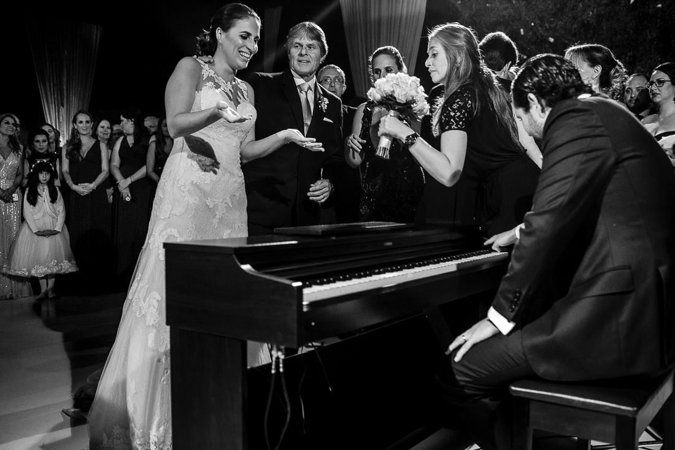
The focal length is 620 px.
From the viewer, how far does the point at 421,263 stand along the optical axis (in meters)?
2.48

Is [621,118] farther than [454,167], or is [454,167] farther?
[454,167]

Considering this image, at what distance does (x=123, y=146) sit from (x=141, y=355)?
577cm

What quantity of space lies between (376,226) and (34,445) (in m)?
1.98

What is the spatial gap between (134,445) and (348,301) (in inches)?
54.8

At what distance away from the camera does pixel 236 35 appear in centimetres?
311

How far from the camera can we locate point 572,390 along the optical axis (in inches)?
76.9

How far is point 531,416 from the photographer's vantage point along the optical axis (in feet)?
6.65

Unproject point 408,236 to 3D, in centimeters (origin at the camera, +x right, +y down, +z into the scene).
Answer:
(29, 5, 255)

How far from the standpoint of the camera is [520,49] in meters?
11.3

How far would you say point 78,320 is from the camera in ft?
20.1

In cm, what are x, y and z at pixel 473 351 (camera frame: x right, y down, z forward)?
(49, 45, 221)

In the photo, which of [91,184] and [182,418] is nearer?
[182,418]

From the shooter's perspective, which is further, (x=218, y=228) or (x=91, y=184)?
(x=91, y=184)

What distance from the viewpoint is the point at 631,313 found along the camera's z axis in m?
1.90

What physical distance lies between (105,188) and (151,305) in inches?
220

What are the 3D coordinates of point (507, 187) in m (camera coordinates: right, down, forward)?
(0.87, -0.19, 3.17)

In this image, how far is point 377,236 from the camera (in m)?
2.39

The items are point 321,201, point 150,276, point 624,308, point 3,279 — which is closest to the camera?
point 624,308

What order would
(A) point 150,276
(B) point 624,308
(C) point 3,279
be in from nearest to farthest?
1. (B) point 624,308
2. (A) point 150,276
3. (C) point 3,279

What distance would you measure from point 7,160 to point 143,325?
556 centimetres

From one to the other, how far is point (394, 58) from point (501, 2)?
26.5 feet

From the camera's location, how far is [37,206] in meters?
7.39
